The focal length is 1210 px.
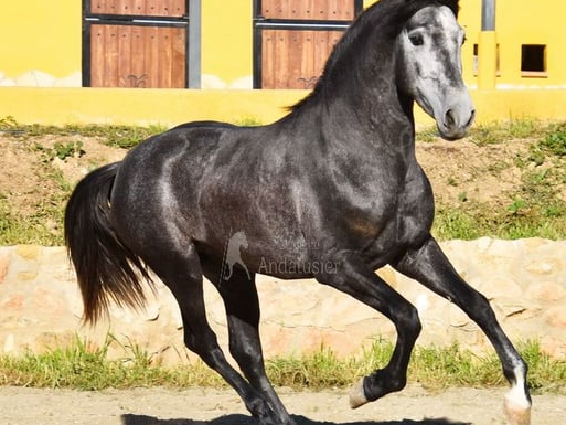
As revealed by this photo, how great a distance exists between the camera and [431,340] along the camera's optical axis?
8198 mm

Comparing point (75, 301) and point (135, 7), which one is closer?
point (75, 301)

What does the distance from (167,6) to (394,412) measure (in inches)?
378

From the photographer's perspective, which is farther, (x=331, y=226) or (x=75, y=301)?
(x=75, y=301)

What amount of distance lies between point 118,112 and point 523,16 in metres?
6.25

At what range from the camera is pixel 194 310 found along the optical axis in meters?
6.41

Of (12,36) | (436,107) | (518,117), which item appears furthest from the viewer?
(12,36)

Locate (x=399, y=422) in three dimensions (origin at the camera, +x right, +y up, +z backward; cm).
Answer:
(68, -122, -700)

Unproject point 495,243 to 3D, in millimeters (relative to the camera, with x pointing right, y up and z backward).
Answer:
(1471, -213, -8352)

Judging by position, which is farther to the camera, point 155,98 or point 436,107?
point 155,98

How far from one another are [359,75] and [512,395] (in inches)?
63.8

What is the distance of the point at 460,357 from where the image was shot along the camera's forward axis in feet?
26.5

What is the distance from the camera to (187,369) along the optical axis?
808 cm

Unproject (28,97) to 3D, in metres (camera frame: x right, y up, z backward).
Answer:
(-2.56, 1.15, -12.22)

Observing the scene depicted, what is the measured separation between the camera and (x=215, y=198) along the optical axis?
19.9 ft

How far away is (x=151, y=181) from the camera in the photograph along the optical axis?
6.35 metres

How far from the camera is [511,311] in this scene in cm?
823

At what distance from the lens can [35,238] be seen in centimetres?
948

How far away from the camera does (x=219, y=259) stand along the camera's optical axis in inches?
253

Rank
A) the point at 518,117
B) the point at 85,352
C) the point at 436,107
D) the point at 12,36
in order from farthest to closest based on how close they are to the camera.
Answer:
the point at 12,36 → the point at 518,117 → the point at 85,352 → the point at 436,107

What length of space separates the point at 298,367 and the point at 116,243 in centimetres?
177

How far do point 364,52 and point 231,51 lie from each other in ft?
34.1

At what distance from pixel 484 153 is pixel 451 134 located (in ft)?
20.0
